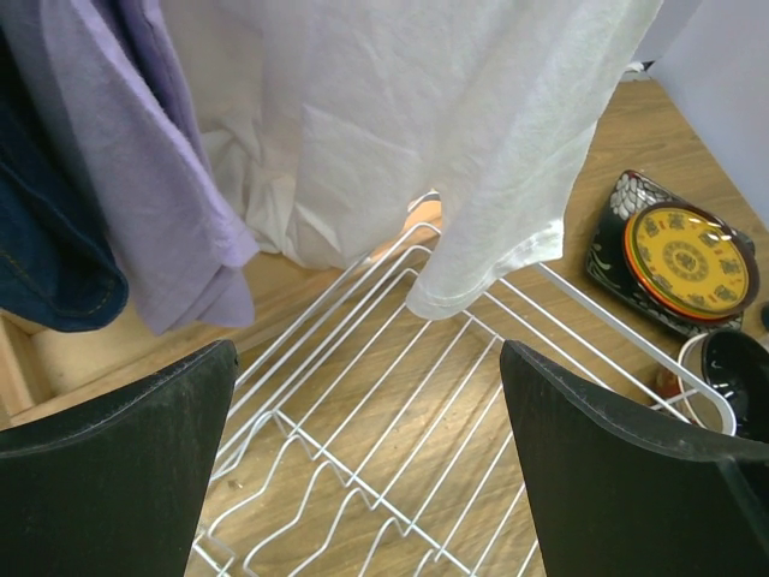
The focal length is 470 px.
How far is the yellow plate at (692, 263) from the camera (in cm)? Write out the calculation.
Actual span ≈ 14.7 cm
Edges: (643, 210), (735, 310)
Apparent span = √((735 - 643)² + (310 - 210)²) = 136 px
Distance = focal length · actual span / apparent span = 470 · 14.7 / 136 = 50.8 cm
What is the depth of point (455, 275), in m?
0.241
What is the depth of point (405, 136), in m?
0.247
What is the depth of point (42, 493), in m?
0.067
